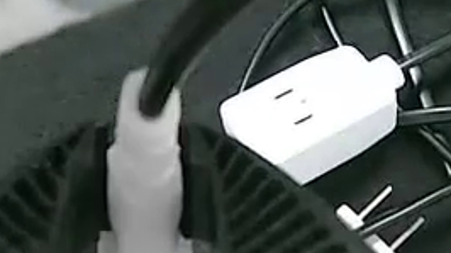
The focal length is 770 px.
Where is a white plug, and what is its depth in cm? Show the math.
Position in the image: (141, 228)
Opposite edges: (107, 188), (182, 188)
Apparent size = 182 - 107 = 75 px
True size ≈ 1.2 cm
Depth = focal length * true size / apparent size = 770 * 1.2 / 75 = 12.3 cm
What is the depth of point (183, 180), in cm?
12.2
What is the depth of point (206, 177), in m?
0.116
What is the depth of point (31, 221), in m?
0.102
